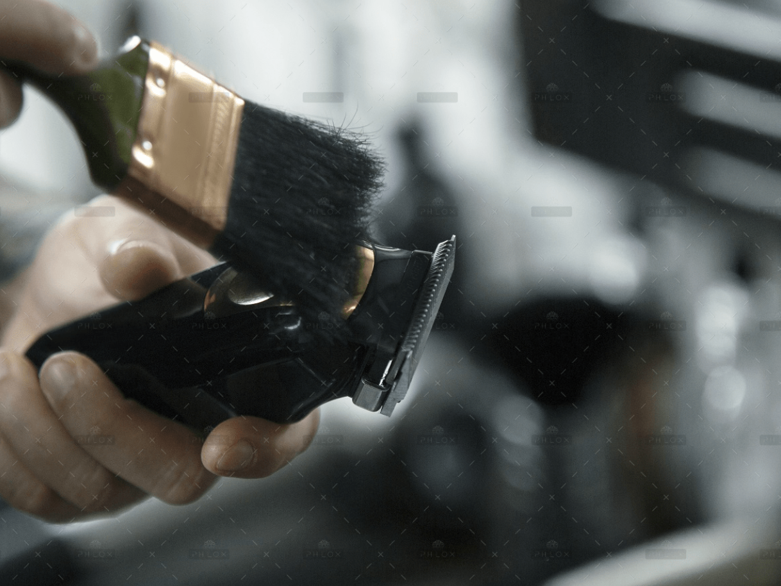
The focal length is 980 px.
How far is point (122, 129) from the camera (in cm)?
31.8
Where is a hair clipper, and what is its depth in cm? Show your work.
Location: (264, 340)
Endpoints: (33, 363), (433, 321)
Apparent size = √((433 - 33)² + (363 - 321)²) = 402 px
Physical size ≈ 13.7 cm
Distance = focal length · physical size / apparent size = 980 · 13.7 / 402 = 33.4 cm
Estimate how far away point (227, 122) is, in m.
0.330
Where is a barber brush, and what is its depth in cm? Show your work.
Location: (224, 170)
Endpoints: (4, 65), (355, 249)
Apparent size = √((355 - 4)² + (249 - 65)²) = 396 px
Physical size ≈ 13.2 cm
Distance = focal length · physical size / apparent size = 980 · 13.2 / 396 = 32.7 cm
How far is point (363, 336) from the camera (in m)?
0.325
